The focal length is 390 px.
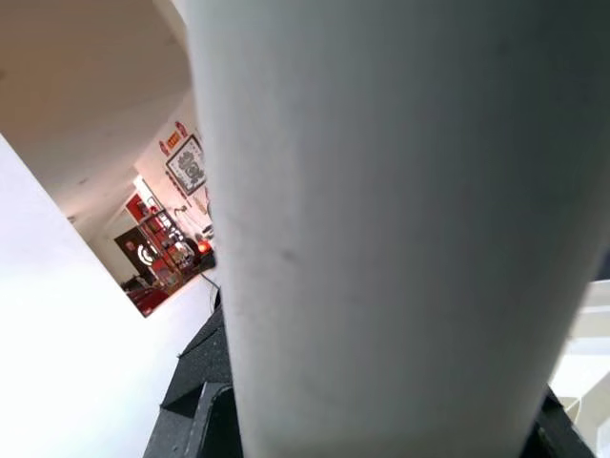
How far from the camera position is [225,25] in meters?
0.045

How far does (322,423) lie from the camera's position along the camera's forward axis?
0.059m

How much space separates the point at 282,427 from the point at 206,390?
0.050 ft

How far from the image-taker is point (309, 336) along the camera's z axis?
0.175ft

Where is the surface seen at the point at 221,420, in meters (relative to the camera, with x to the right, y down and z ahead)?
(-0.014, 0.033, 0.066)

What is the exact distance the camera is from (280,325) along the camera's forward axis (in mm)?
55

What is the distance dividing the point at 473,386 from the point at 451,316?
14 millimetres

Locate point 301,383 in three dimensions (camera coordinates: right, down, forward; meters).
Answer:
(0.000, 0.023, 0.057)

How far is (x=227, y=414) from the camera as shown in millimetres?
67

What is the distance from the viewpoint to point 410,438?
0.193ft

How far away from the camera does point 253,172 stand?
0.160 feet

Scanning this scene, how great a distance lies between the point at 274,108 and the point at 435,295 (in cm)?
3.0

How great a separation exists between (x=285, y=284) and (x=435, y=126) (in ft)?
0.089

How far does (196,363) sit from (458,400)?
45mm

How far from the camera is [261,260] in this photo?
53 mm

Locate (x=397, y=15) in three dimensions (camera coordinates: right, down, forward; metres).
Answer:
(0.010, -0.022, 0.040)

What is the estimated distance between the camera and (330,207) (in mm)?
46

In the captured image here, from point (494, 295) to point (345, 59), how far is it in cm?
3.4
